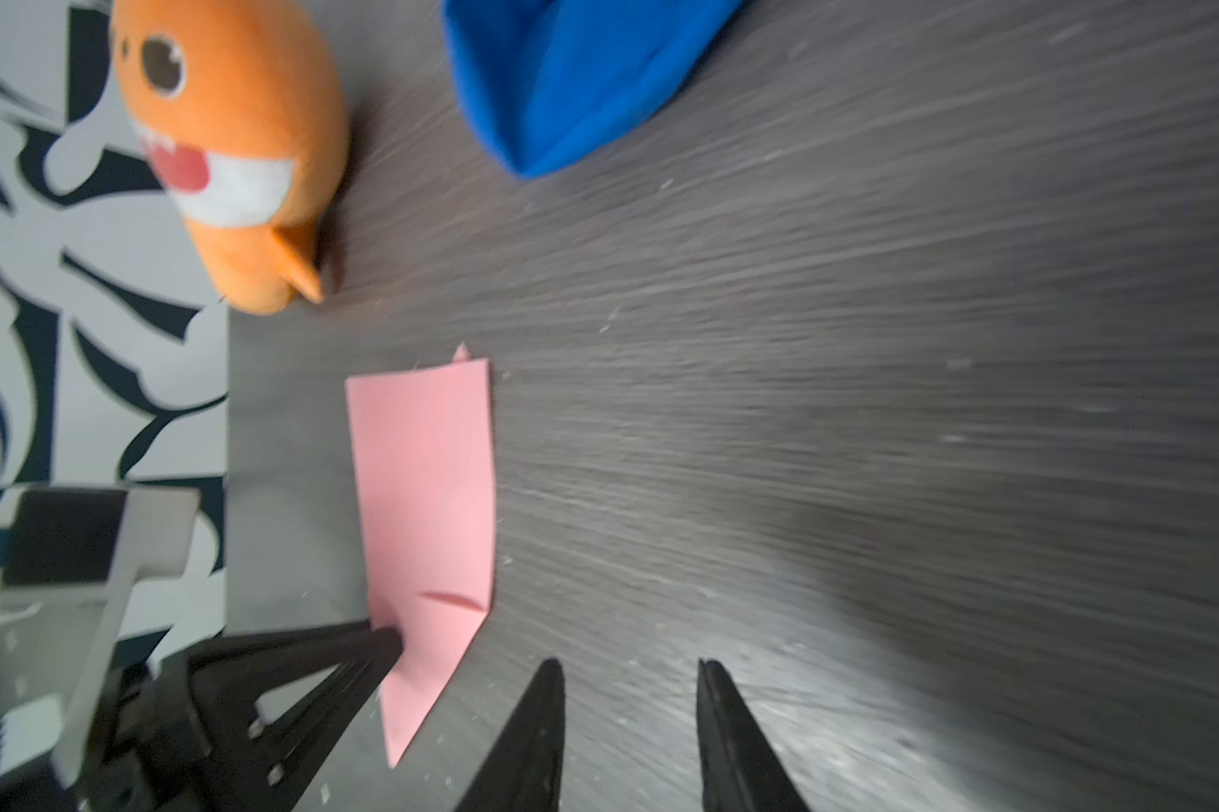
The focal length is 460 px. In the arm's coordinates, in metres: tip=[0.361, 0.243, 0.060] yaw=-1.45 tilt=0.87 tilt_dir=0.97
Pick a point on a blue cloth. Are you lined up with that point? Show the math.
Blue cloth: pixel (565, 69)
Going straight down, the gripper lands at: (729, 623)
Error right in the image ≈ -0.030 m
Error up in the image ≈ 0.144 m
Image right, in the arm's axes = (cos(yaw), sin(yaw)) = (cos(-1.45), sin(-1.45)) = (0.121, -0.993)
Image up, in the arm's axes = (-sin(yaw), cos(yaw)) = (0.993, 0.121)
Move = error right × image right + error up × image up = -0.030 × (0.121, -0.993) + 0.144 × (0.993, 0.121) = (0.139, 0.047) m
New position = tip + move = (0.361, 0.243) + (0.139, 0.047) = (0.500, 0.290) m
Length of the move = √(0.139² + 0.047²) = 0.147 m
Lined up (within 0.02 m)? 0.147 ≥ 0.02, so no
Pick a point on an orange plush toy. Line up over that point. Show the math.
Orange plush toy: pixel (225, 65)
Going straight down, the gripper lands at: (729, 623)
Error right in the image ≈ -0.210 m
Error up in the image ≈ 0.212 m
Image right, in the arm's axes = (cos(yaw), sin(yaw)) = (cos(-1.45), sin(-1.45)) = (0.121, -0.993)
Image up, in the arm's axes = (-sin(yaw), cos(yaw)) = (0.993, 0.121)
Move = error right × image right + error up × image up = -0.210 × (0.121, -0.993) + 0.212 × (0.993, 0.121) = (0.185, 0.234) m
New position = tip + move = (0.361, 0.243) + (0.185, 0.234) = (0.546, 0.477) m
Length of the move = √(0.185² + 0.234²) = 0.298 m
Already lined up (within 0.02 m)? 0.298 ≥ 0.02, so no
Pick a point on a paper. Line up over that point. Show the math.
Paper: pixel (422, 448)
Going straight down, the gripper lands at: (729, 623)
Error right in the image ≈ -0.168 m
Error up in the image ≈ 0.045 m
Image right, in the arm's axes = (cos(yaw), sin(yaw)) = (cos(-1.45), sin(-1.45)) = (0.121, -0.993)
Image up, in the arm's axes = (-sin(yaw), cos(yaw)) = (0.993, 0.121)
Move = error right × image right + error up × image up = -0.168 × (0.121, -0.993) + 0.045 × (0.993, 0.121) = (0.024, 0.172) m
New position = tip + move = (0.361, 0.243) + (0.024, 0.172) = (0.385, 0.415) m
Length of the move = √(0.024² + 0.172²) = 0.174 m
Already lined up (within 0.02 m)? 0.174 ≥ 0.02, so no
